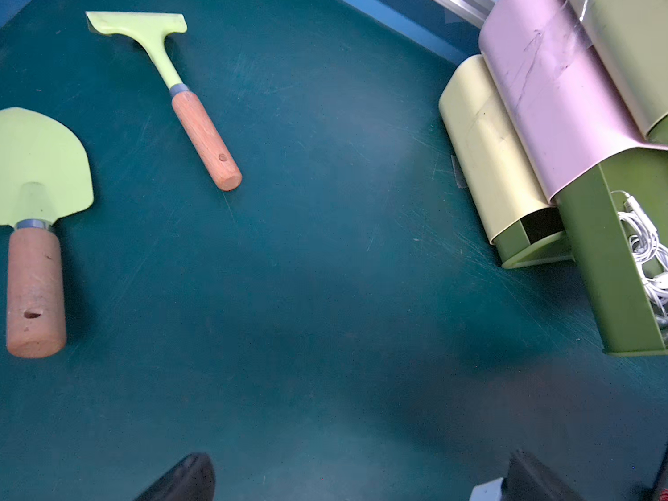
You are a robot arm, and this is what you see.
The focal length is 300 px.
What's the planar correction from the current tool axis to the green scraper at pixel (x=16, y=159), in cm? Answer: 24.7 to the left / 6.2 up
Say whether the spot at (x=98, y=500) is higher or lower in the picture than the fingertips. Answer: lower
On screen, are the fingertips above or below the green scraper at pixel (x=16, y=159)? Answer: below
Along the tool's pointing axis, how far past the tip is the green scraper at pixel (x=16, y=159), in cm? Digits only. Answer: 16.4
